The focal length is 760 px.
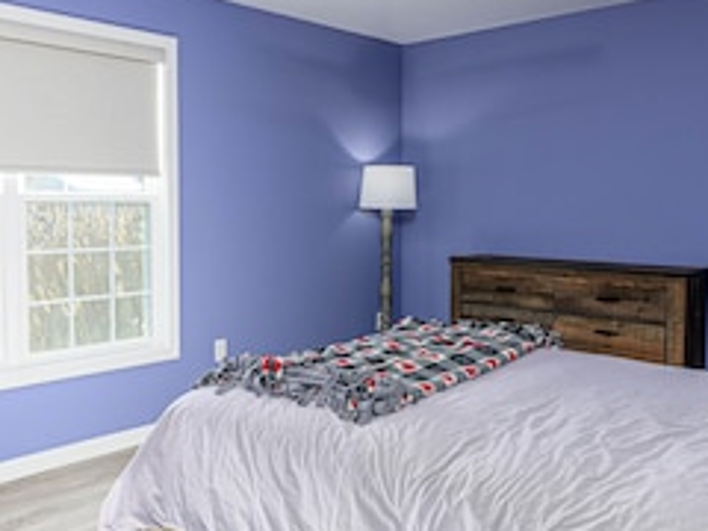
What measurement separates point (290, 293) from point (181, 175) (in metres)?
1.11

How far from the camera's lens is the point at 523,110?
4852 millimetres

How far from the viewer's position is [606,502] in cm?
167

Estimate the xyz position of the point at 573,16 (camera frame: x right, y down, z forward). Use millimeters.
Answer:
(1271, -1492, 4600)

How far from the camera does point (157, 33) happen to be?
3833 mm

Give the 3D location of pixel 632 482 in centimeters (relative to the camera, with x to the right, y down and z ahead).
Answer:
(59, 47, 175)

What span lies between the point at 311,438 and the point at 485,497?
0.51m

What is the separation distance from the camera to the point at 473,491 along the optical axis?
1766mm

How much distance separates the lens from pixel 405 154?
215 inches

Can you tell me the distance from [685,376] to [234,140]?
2.61 m

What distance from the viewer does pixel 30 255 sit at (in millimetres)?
3451

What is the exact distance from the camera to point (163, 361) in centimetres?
401

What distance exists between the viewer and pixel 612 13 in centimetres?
445

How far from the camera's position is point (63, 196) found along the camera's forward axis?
356 cm

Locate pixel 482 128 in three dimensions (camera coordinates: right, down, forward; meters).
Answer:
(0.81, -0.91, 5.05)

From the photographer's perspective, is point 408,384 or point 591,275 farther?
point 591,275

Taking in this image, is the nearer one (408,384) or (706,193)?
(408,384)

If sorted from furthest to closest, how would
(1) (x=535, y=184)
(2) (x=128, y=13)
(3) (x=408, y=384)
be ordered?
(1) (x=535, y=184) → (2) (x=128, y=13) → (3) (x=408, y=384)

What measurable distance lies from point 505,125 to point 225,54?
1.87 meters

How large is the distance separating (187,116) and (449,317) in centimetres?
214

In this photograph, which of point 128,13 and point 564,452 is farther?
point 128,13

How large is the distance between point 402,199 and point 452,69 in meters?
0.98

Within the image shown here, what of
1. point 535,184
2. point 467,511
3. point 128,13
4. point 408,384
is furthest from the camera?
point 535,184
